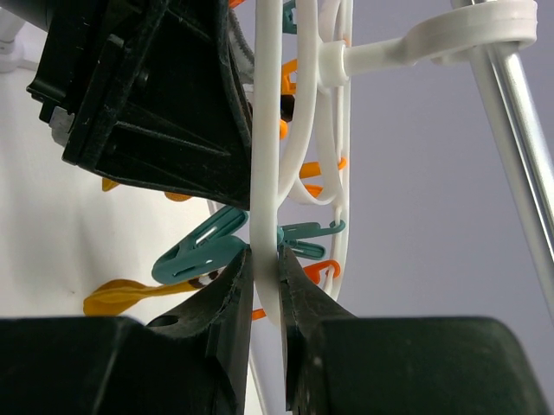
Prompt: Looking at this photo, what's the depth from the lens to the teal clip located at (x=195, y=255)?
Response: 165 millimetres

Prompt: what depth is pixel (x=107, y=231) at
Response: 508 millimetres

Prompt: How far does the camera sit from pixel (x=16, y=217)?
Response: 419 millimetres

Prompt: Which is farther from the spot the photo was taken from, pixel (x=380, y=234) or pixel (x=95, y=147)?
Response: pixel (x=380, y=234)

